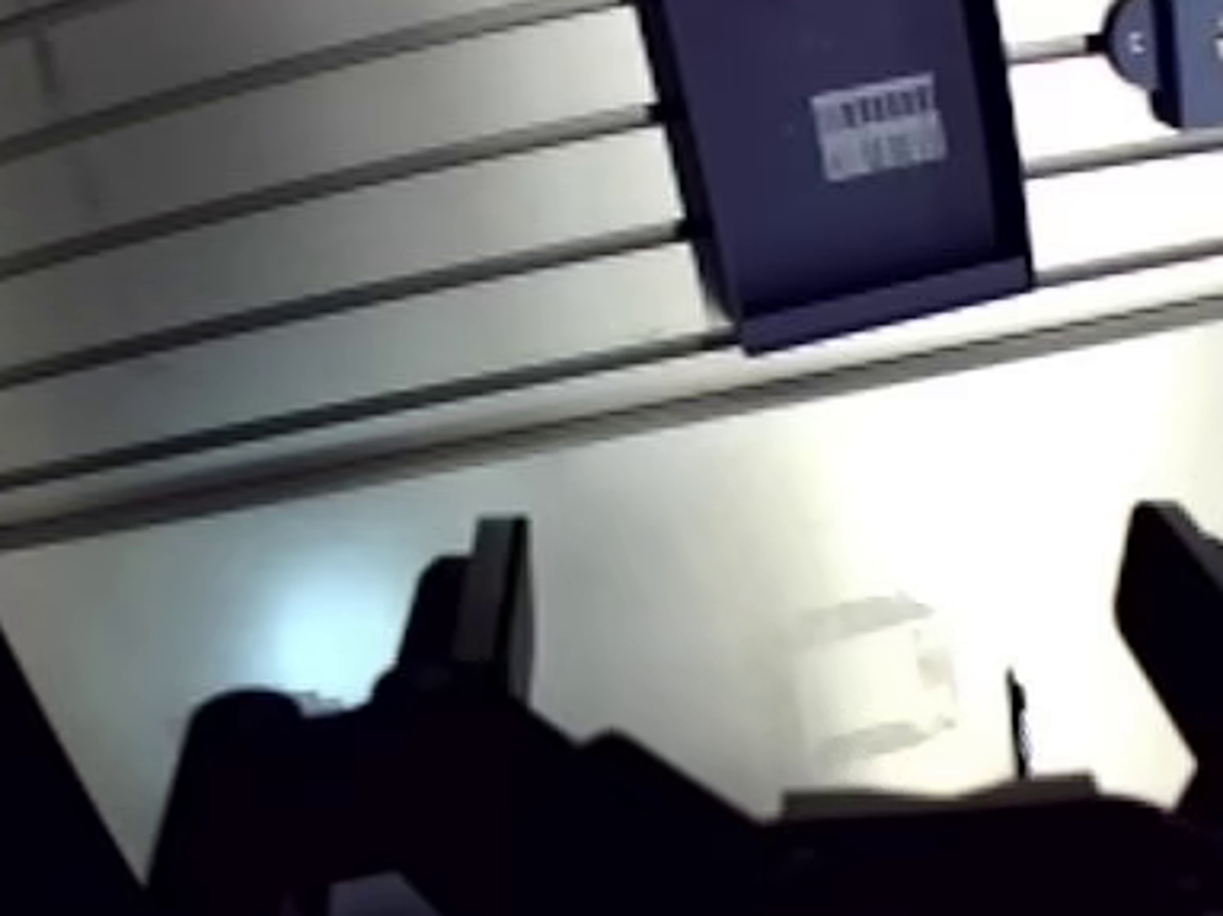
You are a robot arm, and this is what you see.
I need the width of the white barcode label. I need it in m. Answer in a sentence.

In reality, the white barcode label is 0.036 metres wide.

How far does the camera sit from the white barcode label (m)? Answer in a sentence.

The estimated depth of the white barcode label from the camera is 0.473 metres.

